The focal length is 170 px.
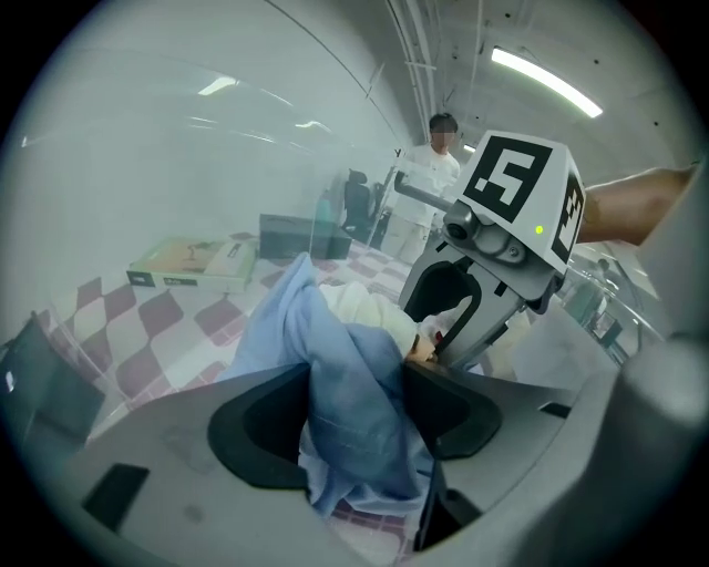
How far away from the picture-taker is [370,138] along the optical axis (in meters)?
1.927

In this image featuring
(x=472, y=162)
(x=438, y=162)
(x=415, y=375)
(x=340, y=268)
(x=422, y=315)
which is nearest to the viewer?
(x=415, y=375)

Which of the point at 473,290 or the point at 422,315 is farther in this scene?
the point at 422,315

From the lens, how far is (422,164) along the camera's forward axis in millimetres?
1066

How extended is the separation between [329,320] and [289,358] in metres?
0.034

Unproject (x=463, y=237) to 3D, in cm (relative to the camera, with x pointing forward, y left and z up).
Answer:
(11.8, -8.4, 3.6)

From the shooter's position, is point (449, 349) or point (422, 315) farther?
point (422, 315)

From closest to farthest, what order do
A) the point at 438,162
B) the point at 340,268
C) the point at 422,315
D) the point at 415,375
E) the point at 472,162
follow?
the point at 415,375, the point at 472,162, the point at 422,315, the point at 340,268, the point at 438,162

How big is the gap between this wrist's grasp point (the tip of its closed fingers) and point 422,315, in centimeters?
8.9

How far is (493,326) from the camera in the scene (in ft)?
0.306

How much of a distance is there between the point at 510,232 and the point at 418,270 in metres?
0.098

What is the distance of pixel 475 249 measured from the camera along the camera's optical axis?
0.378 ft

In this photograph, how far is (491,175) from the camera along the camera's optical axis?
8.3cm

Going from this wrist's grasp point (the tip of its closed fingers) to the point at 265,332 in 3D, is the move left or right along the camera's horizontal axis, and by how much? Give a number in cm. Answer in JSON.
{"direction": "left", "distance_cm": 6.7}

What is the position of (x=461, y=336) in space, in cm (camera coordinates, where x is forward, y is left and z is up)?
(11.0, -7.8, -3.9)

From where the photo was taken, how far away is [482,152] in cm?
8.6

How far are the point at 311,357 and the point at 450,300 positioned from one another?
0.152 metres

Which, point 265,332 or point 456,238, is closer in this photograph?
point 265,332

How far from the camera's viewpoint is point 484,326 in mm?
98

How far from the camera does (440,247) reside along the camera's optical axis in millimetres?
157

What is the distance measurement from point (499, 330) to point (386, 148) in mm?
3296

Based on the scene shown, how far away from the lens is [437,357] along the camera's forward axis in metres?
0.121

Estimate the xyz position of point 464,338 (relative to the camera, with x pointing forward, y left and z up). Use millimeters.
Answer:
(108, -79, -41)

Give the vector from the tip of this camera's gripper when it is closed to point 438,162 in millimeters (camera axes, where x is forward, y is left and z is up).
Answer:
(925, -605, 973)

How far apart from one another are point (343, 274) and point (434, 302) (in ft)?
0.940

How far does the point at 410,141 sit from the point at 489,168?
4.307m

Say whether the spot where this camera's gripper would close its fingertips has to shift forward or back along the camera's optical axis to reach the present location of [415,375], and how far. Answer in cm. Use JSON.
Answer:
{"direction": "back", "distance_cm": 3.4}
